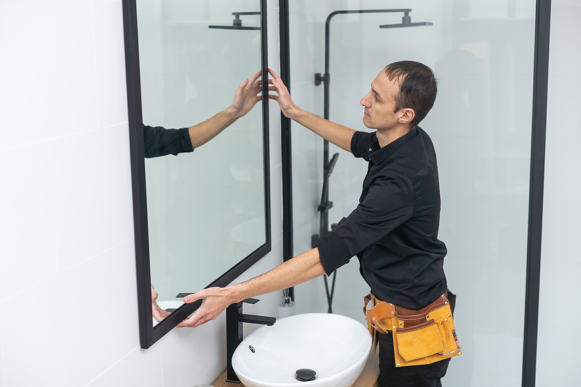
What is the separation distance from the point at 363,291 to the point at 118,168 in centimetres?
139

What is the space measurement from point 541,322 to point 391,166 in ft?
3.56

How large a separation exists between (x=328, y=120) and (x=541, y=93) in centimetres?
78

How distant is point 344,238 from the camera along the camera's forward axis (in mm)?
1433

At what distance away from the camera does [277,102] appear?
82.6 inches

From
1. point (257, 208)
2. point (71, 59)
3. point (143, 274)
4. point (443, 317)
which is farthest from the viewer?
point (257, 208)

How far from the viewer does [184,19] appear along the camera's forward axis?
1352 mm

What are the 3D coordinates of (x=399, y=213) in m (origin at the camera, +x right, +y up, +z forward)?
(0.30, -0.06, 1.45)

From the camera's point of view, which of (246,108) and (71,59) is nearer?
(71,59)

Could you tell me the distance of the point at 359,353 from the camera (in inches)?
62.9

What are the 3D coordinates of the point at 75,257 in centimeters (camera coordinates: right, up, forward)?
(-42, -12, 102)

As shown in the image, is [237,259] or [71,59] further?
[237,259]

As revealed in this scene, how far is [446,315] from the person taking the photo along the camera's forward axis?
1600 mm

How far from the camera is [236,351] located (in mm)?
1573

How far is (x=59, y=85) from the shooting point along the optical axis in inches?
37.4

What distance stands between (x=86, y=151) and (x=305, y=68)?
126 centimetres

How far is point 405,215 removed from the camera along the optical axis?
1.46 metres

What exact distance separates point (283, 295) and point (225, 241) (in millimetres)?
588

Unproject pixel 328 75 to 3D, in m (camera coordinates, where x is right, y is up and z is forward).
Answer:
(0.16, 0.48, 2.10)

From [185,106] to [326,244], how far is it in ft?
1.75

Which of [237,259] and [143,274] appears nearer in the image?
[143,274]

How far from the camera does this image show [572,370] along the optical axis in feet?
6.88

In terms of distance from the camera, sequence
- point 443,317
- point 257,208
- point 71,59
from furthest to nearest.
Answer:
point 257,208, point 443,317, point 71,59
